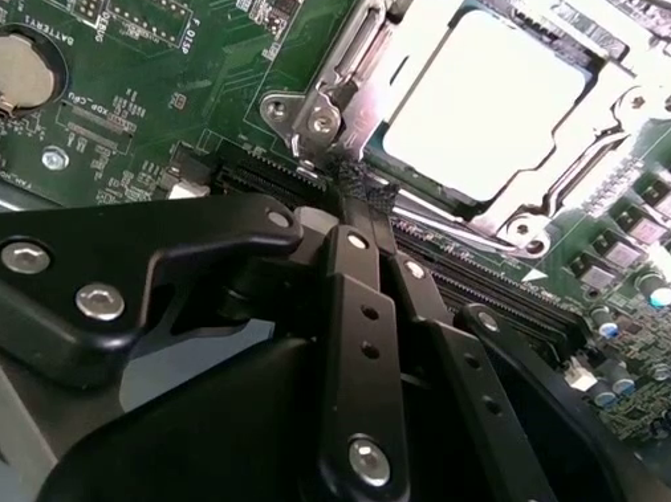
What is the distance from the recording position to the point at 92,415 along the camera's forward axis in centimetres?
6.7

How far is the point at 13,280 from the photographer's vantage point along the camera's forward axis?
6.6 cm

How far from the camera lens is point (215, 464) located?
0.205ft

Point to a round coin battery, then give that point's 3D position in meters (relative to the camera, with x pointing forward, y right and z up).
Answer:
(15,72), at (0.134, -0.085, 0.047)

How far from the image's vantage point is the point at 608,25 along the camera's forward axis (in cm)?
13.3

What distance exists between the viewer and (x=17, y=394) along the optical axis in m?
0.064

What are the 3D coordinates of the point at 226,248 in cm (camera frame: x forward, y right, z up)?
(9.6, -2.0, 0.1)

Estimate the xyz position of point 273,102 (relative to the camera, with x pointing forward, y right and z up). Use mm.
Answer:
(146, -17, 42)

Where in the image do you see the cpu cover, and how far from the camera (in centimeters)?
(581, 138), 14.6 centimeters

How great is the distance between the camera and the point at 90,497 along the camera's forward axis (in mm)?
52

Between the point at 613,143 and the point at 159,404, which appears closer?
the point at 159,404

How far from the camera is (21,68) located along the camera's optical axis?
0.133 meters

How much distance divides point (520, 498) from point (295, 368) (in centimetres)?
3.6

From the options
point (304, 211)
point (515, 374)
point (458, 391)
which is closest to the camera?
point (458, 391)

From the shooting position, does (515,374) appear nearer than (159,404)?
No

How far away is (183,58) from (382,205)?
0.067 metres

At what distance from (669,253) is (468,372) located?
0.125m

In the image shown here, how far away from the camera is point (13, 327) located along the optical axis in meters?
0.066

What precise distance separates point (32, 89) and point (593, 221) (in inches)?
6.68
